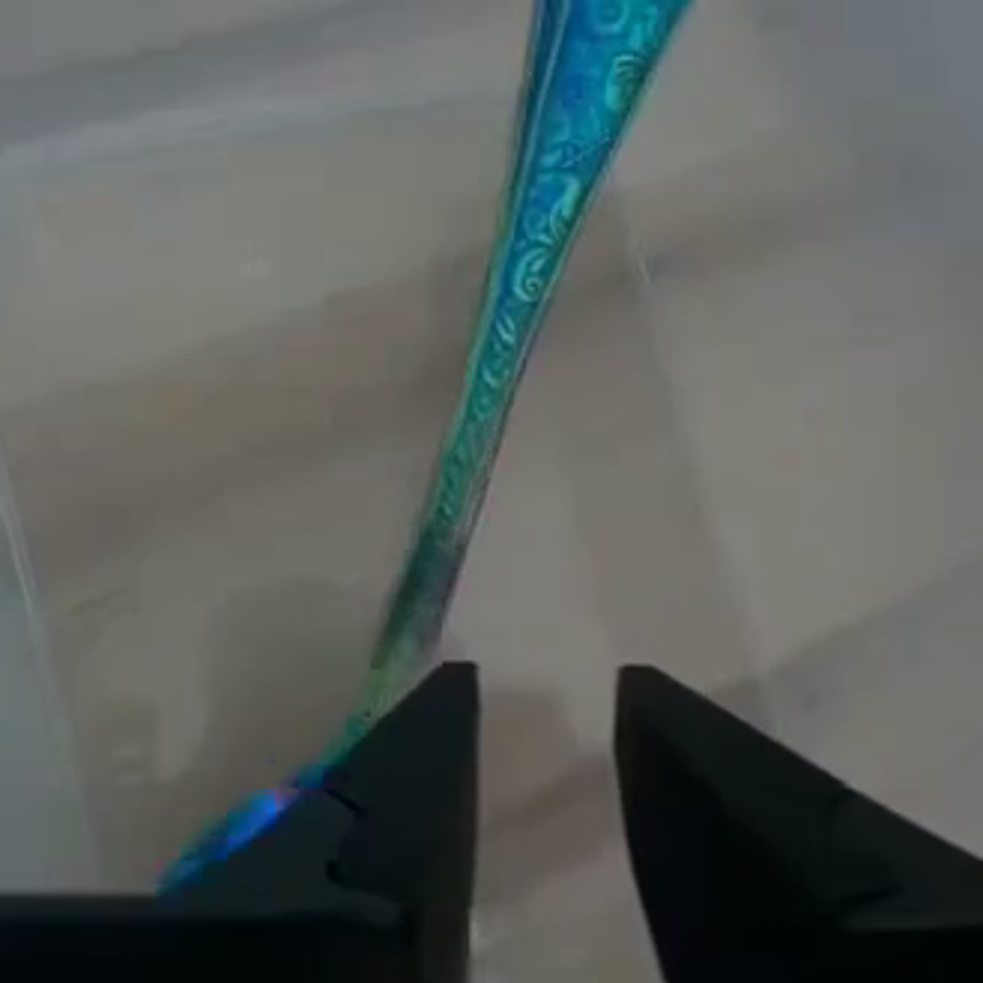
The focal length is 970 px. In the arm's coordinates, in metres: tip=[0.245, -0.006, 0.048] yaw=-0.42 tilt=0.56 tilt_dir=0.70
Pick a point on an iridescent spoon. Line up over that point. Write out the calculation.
Iridescent spoon: pixel (581, 132)
Where the gripper would land: (454, 709)
Offset right in the picture ≈ 0.001 m
Offset up in the picture ≈ 0.067 m
Picture right, in the arm's axes = (cos(yaw), sin(yaw)) = (cos(-0.42), sin(-0.42)) = (0.913, -0.408)
Picture up, in the arm's axes = (-sin(yaw), cos(yaw)) = (0.408, 0.913)
Move = offset right * picture right + offset up * picture up = 0.001 * (0.913, -0.408) + 0.067 * (0.408, 0.913) = (0.028, 0.061) m
New position = tip + move = (0.245, -0.006) + (0.028, 0.061) = (0.273, 0.055) m
Distance to move = sqrt(0.028^2 + 0.061^2) = 0.067 m
Already lined up (within 0.02 m)? 0.067 >= 0.02, so no
